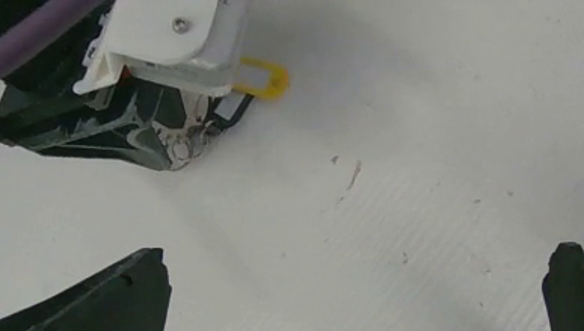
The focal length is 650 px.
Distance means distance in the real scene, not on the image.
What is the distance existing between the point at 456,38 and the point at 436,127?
0.052 metres

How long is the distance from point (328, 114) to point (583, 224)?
15.5 centimetres

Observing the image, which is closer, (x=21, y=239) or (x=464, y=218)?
(x=464, y=218)

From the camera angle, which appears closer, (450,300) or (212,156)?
(450,300)

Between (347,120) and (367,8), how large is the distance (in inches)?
2.76

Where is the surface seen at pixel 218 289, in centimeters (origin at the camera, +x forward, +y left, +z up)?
(38.4, 4.2, -7.2)

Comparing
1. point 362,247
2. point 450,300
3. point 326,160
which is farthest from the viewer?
point 326,160

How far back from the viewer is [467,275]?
1.022ft

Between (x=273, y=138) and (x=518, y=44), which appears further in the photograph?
(x=273, y=138)

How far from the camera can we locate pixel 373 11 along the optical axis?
383mm

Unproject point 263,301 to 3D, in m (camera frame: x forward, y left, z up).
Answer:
(0.366, 0.015, -0.076)

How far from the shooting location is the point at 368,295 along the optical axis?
334 mm

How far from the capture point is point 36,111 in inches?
11.99

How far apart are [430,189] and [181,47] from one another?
15.5 cm

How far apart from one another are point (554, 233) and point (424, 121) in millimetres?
91

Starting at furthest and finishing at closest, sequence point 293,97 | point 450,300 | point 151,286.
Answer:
point 293,97
point 450,300
point 151,286

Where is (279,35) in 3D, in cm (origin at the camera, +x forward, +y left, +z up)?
(41.4, 0.6, 8.1)

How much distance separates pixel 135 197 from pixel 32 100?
0.477 ft

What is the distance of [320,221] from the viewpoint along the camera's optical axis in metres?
0.361

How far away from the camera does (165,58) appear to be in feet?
0.795

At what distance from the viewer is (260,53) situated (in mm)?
417

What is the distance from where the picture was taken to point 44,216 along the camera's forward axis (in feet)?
1.560

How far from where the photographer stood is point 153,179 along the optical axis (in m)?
0.433
